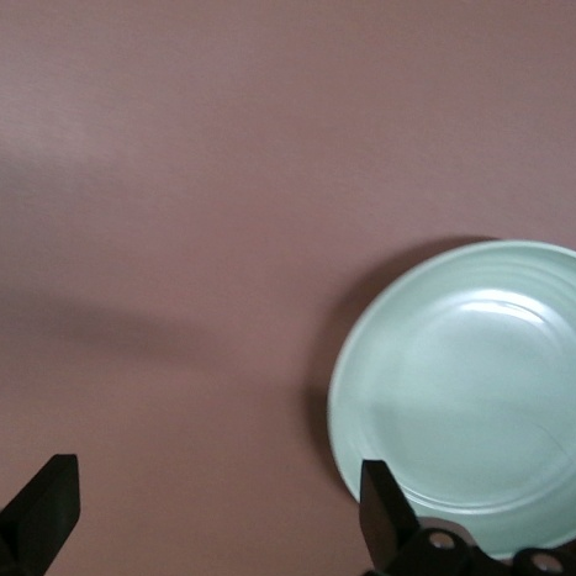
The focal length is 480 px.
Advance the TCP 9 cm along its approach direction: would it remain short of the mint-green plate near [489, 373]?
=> yes
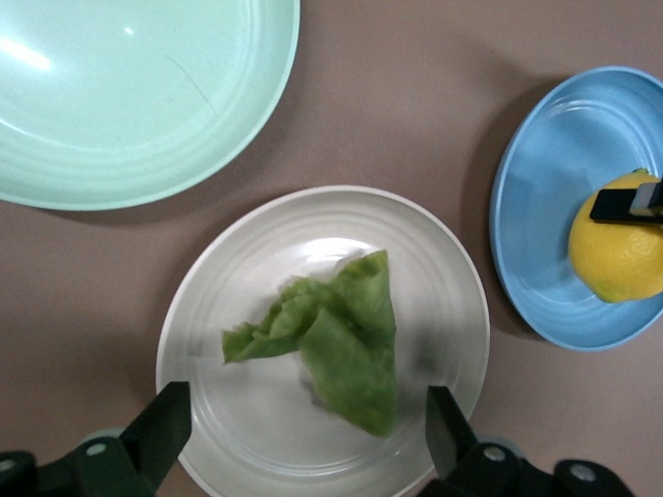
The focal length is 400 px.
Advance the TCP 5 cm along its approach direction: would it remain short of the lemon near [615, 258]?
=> yes
